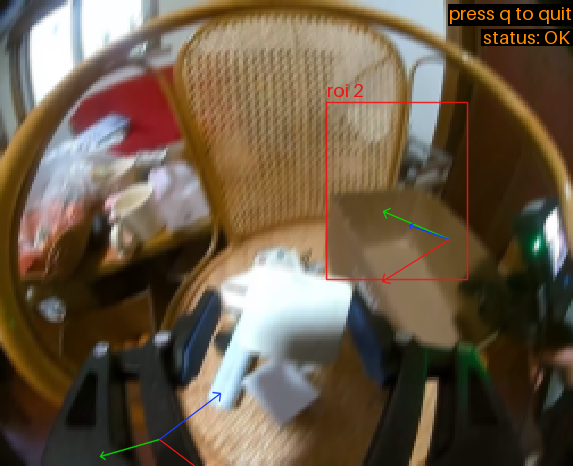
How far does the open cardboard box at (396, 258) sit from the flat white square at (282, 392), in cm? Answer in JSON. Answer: {"result_cm": 26.3}
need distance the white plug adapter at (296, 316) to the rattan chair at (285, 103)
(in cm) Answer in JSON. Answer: {"result_cm": 30.9}
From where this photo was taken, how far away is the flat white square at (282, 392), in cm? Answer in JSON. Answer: {"result_cm": 17.8}
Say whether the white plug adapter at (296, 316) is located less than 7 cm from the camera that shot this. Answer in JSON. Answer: {"result": false}
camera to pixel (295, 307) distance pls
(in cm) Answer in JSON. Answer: {"result_cm": 10.1}
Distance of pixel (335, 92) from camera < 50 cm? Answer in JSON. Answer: {"result": true}
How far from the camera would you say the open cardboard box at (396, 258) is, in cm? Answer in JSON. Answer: {"result_cm": 33.4}
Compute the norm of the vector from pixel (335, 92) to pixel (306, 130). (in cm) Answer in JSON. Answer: {"result_cm": 8.1}
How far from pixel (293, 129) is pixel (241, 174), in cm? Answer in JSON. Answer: {"result_cm": 10.8}
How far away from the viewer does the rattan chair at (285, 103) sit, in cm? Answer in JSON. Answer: {"result_cm": 30.2}
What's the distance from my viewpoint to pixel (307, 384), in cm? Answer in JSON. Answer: {"result_cm": 18.5}
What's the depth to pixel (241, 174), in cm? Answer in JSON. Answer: {"result_cm": 34.0}
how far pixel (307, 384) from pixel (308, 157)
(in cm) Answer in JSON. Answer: {"result_cm": 32.0}
